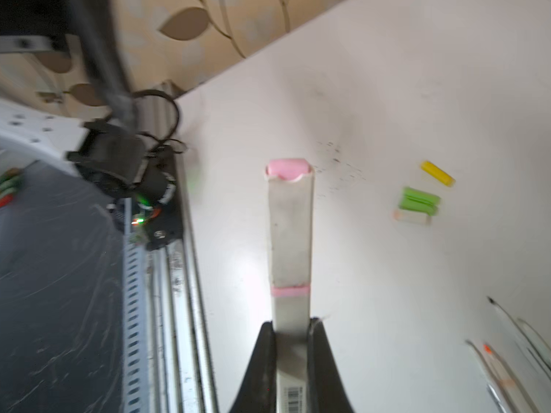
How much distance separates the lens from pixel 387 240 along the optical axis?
310 mm

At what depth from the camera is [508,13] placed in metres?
0.369

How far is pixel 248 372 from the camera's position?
0.230 feet

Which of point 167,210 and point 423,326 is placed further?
point 167,210

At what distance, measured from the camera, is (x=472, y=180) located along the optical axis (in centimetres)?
29.9

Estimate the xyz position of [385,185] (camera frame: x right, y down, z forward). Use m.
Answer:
(0.157, -0.028, 0.337)

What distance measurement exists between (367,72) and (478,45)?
174 mm

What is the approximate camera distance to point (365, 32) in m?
0.460

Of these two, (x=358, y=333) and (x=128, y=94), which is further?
(x=358, y=333)

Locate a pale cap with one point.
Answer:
[412, 217]

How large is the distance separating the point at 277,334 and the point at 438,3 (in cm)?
61.0

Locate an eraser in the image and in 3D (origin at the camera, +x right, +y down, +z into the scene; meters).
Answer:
[291, 229], at (0.005, 0.006, 0.070)

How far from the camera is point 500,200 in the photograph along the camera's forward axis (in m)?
0.281

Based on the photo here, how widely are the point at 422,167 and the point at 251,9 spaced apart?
507 mm

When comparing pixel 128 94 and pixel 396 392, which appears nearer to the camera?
pixel 128 94

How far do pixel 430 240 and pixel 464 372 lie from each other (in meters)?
0.128

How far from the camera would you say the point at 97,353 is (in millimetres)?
394

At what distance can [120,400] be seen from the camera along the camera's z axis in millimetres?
355

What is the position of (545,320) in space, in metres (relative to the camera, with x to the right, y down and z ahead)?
(0.269, 0.106, 0.232)
